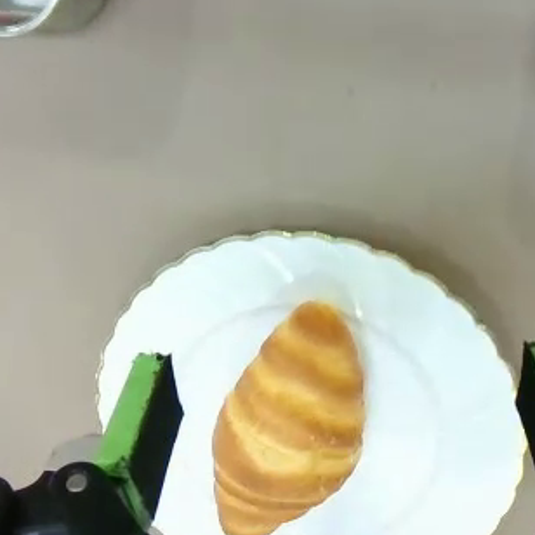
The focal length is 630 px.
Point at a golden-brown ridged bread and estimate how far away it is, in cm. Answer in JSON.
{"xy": [287, 440], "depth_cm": 26.5}
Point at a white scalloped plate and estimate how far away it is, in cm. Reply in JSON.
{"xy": [429, 490], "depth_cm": 29.3}
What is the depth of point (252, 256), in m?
0.28
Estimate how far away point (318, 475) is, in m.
0.27
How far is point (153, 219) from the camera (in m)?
0.31
